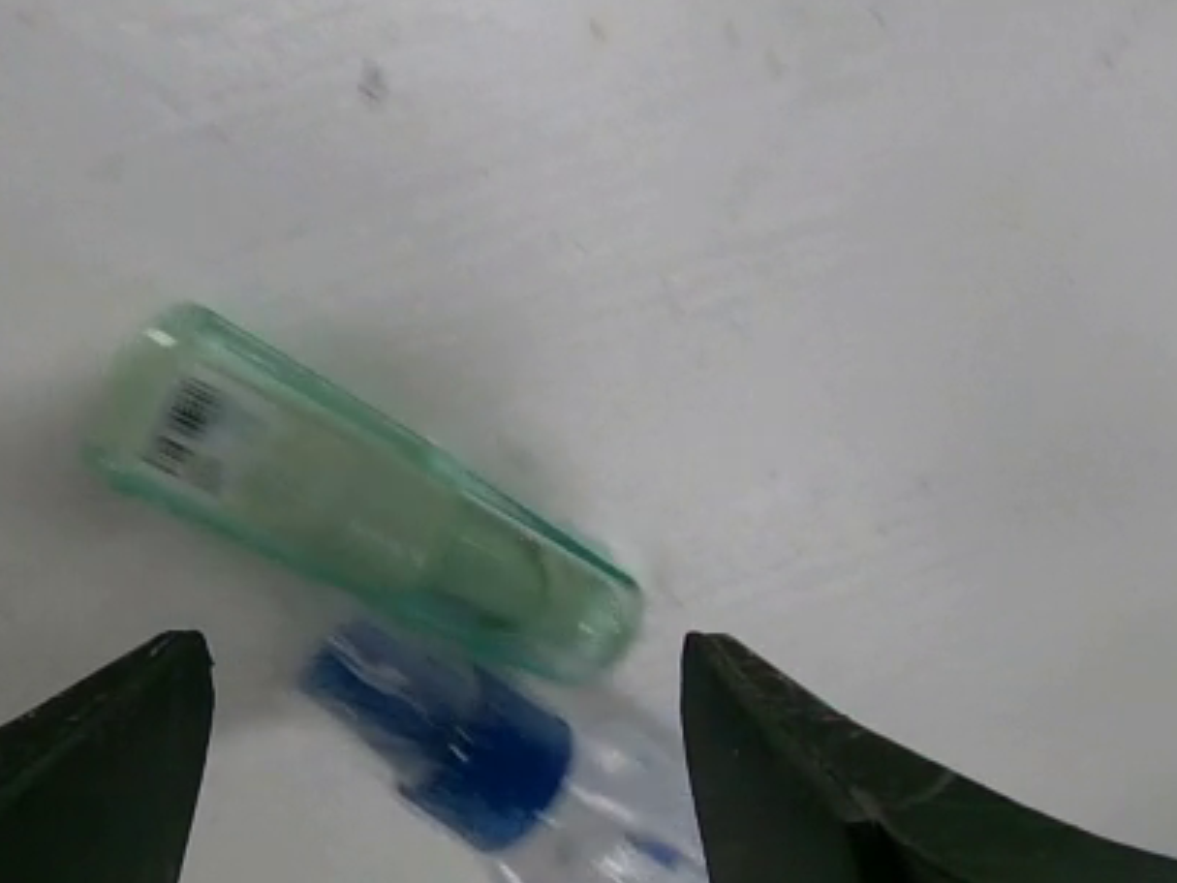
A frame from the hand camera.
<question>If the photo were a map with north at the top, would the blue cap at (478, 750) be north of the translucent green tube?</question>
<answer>no</answer>
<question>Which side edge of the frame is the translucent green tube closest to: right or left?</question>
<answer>left</answer>
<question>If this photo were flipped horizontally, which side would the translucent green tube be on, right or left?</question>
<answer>right</answer>
